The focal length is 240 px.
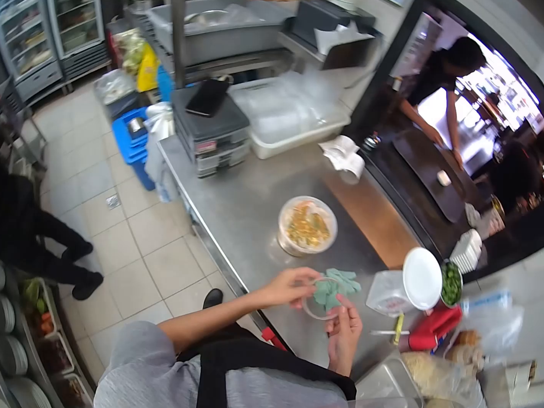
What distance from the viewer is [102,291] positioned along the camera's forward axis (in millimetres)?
1065

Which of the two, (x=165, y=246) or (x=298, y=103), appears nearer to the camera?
(x=298, y=103)

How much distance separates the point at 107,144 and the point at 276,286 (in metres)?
1.848

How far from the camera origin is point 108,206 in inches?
53.26

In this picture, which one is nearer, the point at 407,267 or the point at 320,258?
the point at 407,267

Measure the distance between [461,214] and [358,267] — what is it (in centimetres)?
59.4

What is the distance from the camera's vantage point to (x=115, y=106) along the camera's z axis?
1.172 metres

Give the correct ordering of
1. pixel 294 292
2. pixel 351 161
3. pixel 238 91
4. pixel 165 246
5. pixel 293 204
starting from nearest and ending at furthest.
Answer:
pixel 294 292 < pixel 293 204 < pixel 238 91 < pixel 351 161 < pixel 165 246

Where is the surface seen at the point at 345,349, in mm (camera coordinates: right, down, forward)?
(138, 265, 356)

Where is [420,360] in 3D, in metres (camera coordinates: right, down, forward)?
(0.427, 0.436, 0.453)

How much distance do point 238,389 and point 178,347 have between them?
21.0cm

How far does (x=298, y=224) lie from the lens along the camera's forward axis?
570 millimetres

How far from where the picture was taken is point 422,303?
432 mm

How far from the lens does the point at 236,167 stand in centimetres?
72.0

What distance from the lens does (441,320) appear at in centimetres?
53.7

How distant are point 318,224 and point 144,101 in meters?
1.660

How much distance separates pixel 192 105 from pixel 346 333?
0.632m

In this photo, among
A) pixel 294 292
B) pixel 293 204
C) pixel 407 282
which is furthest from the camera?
pixel 293 204

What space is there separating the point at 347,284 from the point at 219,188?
1.467 ft

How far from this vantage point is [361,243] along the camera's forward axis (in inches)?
26.65

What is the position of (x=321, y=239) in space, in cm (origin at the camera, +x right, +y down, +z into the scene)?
(12.2, 8.7, 56.3)

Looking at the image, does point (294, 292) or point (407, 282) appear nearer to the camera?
point (294, 292)

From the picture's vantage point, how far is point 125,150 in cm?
109.6
